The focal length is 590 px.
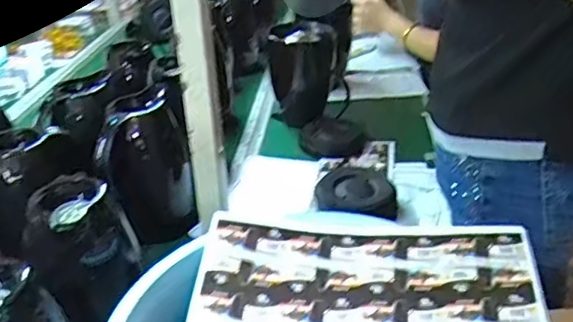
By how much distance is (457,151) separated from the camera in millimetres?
780

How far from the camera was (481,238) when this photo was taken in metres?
0.622

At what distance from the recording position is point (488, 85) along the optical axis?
0.879m

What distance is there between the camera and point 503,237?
615 millimetres

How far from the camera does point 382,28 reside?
1.512 meters

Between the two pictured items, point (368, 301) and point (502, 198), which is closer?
point (368, 301)

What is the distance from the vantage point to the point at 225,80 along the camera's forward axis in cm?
123.6

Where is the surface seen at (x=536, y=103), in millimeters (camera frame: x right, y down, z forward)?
(353, -81, 835)

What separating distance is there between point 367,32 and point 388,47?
77 mm

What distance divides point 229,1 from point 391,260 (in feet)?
3.197

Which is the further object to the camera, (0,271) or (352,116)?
(352,116)

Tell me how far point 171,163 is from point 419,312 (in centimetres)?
45.3

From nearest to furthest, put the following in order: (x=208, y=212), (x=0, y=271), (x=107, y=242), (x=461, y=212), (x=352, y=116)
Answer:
1. (x=0, y=271)
2. (x=107, y=242)
3. (x=208, y=212)
4. (x=461, y=212)
5. (x=352, y=116)

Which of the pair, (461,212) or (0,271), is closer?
(0,271)

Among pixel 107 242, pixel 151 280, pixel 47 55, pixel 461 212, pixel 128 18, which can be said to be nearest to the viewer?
pixel 151 280

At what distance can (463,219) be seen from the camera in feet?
2.681

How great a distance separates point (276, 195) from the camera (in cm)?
95.9

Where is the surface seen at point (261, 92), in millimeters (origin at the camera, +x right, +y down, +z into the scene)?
(-57, -156, 1341)

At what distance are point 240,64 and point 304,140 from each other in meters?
0.422

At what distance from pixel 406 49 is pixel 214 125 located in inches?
36.45

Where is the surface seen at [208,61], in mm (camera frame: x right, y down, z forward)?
(-87, -110, 657)

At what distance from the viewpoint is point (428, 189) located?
96.7 cm

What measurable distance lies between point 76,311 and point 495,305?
0.420 m
